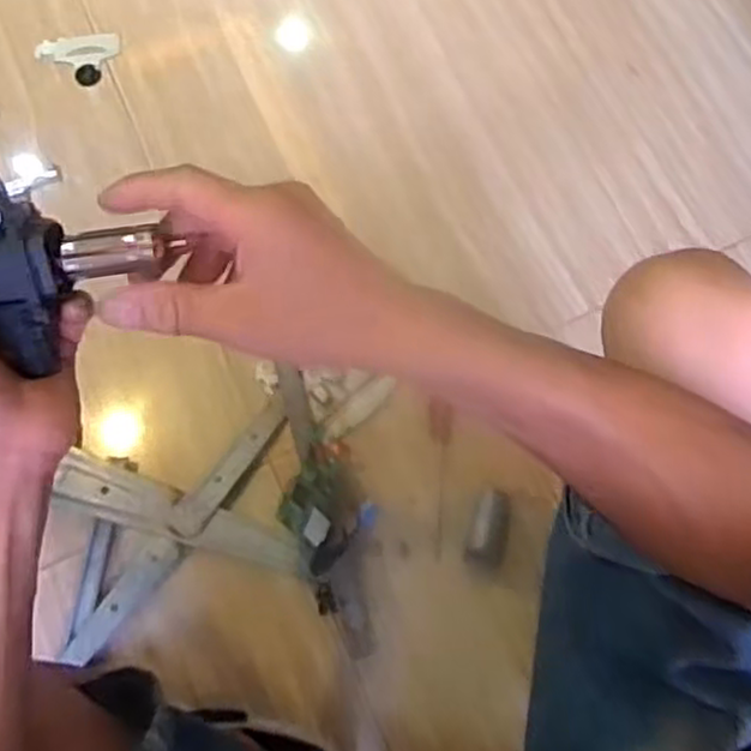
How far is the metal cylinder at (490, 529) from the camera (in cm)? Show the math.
Opposite edges: (498, 489), (481, 568)
Actual size: about 7.9 cm
Size in the image = sqrt((498 - 481)^2 + (568 - 489)^2) = 81 px
Focal length: about 850 px
Depth = focal length * actual size / size in the image = 850 * 7.9 / 81 = 82.9 cm
